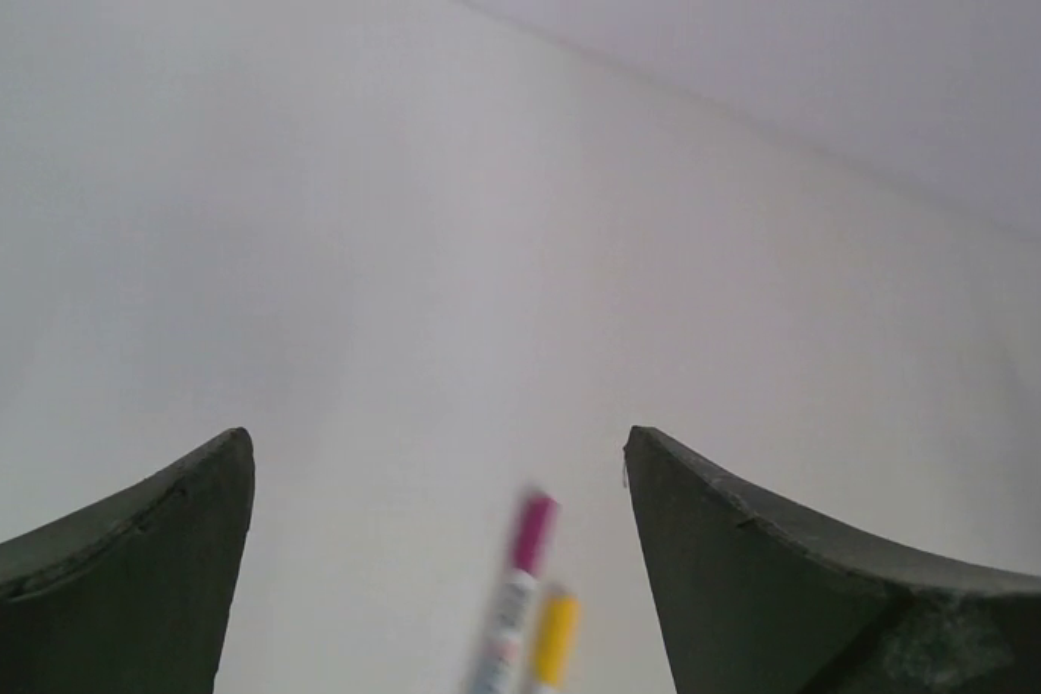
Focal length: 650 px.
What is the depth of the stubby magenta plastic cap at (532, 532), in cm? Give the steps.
Actual size ≈ 4.1 cm
Opposite edges: (522, 569), (544, 494)
Size in pixels = sqrt((544 - 522)^2 + (569 - 494)^2) = 78 px
Distance = focal length * actual size / size in pixels = 650 * 4.1 / 78 = 34.2 cm
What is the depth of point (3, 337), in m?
0.28
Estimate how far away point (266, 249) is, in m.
0.34
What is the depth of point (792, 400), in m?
0.44
